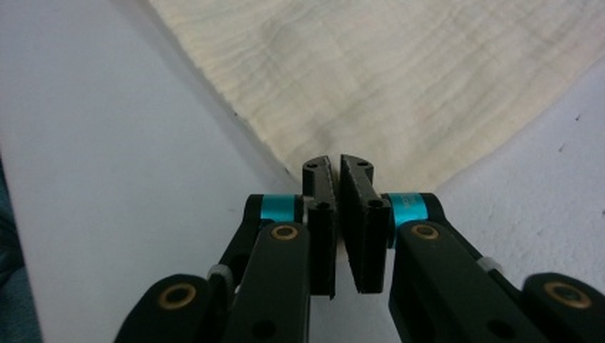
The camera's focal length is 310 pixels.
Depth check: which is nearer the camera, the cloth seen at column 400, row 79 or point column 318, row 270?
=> point column 318, row 270
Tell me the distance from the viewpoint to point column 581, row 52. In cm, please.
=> 14.9
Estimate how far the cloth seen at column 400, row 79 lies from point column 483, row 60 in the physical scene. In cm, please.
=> 4.3
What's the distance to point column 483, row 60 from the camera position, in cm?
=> 14.8
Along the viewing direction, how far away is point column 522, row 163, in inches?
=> 4.9
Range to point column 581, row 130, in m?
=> 0.130
